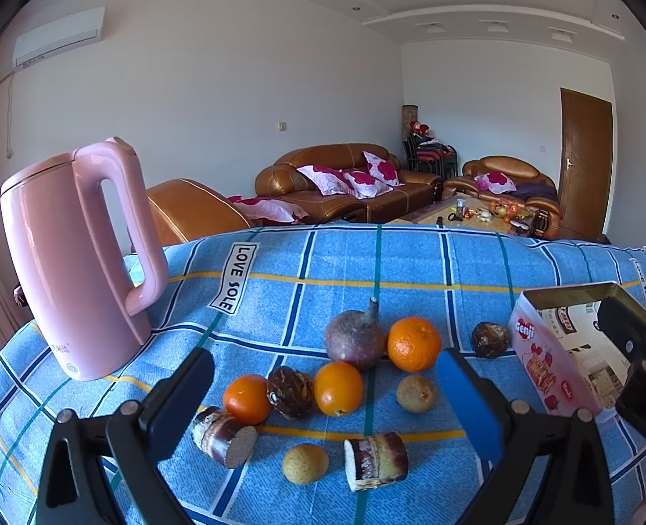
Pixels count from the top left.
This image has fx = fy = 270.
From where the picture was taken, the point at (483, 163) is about three hundred six centimetres away.
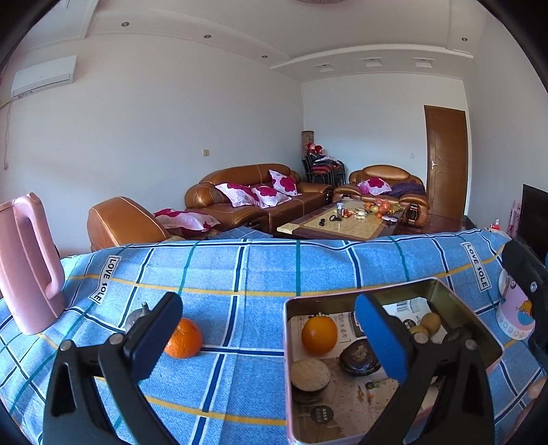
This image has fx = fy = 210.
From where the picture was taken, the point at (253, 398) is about fourteen centimetres away.
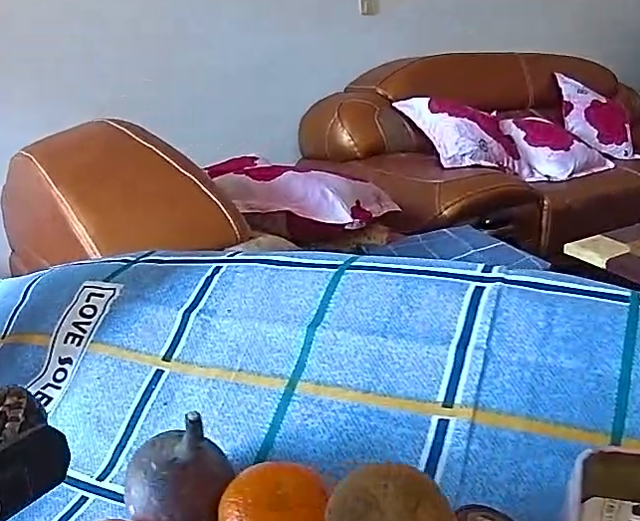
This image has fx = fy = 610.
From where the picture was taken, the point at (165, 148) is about one hundred twenty-one centimetres away.
